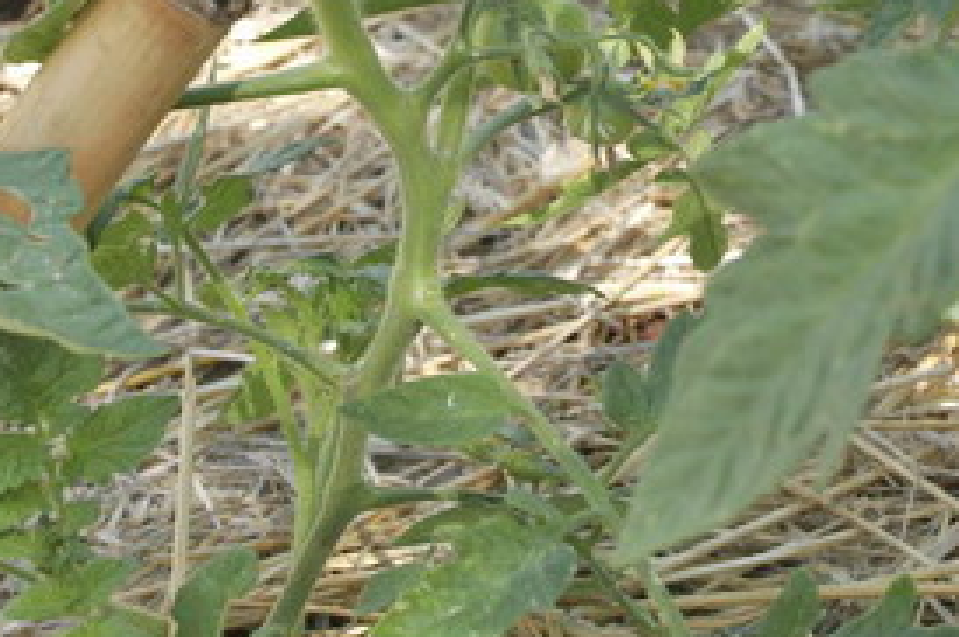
To fit around the green leaf at (820, 278), the fingers should spread 5.3 centimeters.
Taking its longest dimension, the green leaf at (820, 278) measures about 11.5 centimeters.
The distance between the camera and the green leaf at (820, 278) comes out to 71.7 centimeters.
